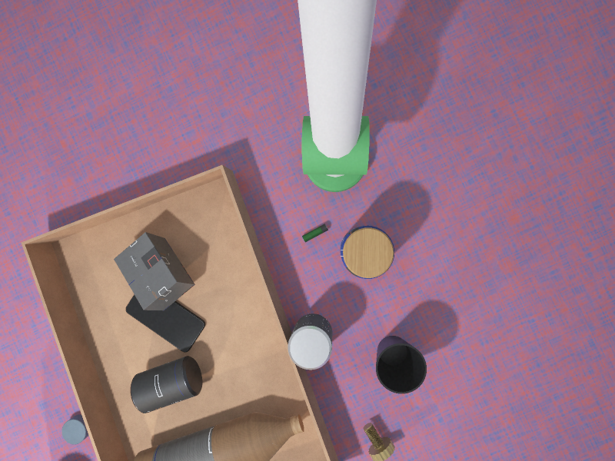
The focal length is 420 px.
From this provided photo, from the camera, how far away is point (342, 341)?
0.799 meters

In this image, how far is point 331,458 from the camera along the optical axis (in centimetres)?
74.4

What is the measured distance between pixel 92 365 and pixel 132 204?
0.336 m

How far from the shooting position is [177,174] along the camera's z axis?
0.821 meters

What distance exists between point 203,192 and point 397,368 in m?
0.499

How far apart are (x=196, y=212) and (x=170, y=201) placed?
5.7 centimetres

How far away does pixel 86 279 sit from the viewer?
830 millimetres

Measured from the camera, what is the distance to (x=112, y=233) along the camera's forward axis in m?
0.827

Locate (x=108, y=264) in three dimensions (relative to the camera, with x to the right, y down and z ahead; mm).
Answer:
(-395, 68, 827)

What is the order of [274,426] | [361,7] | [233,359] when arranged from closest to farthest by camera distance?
[361,7] < [274,426] < [233,359]

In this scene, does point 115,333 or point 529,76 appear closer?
point 529,76

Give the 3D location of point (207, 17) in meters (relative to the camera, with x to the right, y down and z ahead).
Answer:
(-0.197, -0.419, 0.817)

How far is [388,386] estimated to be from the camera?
70.0 cm

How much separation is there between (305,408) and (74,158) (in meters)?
0.673

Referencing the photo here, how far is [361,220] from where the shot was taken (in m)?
0.797

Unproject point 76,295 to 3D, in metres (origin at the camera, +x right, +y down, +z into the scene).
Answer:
(-0.462, 0.130, 0.832)

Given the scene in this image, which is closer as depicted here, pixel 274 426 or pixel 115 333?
pixel 274 426

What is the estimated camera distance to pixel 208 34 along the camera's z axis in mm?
817

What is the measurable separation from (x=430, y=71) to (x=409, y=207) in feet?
0.849

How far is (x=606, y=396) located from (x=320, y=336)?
1.802 ft

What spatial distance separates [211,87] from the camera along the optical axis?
0.816 metres

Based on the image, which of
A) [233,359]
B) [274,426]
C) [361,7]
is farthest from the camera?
[233,359]
